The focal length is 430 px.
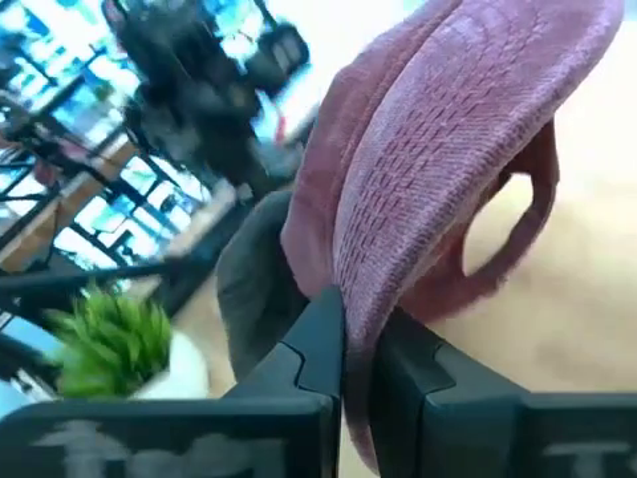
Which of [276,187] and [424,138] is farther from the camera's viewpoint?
[276,187]

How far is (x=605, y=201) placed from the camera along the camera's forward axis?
35.7 centimetres

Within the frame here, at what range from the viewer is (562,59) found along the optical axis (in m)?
0.076

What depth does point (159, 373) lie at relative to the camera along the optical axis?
1.372ft

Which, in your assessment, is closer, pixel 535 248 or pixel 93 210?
pixel 535 248

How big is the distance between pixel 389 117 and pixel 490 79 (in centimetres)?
2.5

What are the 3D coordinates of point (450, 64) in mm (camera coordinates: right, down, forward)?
(29, -38, 93)

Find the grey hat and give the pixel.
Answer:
(255, 276)

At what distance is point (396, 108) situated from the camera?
100 millimetres

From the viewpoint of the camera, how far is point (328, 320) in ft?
0.279

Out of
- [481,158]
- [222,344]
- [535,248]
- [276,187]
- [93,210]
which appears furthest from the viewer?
[93,210]

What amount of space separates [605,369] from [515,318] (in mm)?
70

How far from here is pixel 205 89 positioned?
41.8cm

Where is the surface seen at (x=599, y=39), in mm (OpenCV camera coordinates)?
(49, -35, 75)

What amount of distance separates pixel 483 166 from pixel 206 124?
15.39 inches

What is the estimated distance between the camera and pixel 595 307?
1.016 feet

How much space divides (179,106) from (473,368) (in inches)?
16.29

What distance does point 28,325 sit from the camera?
0.460 meters
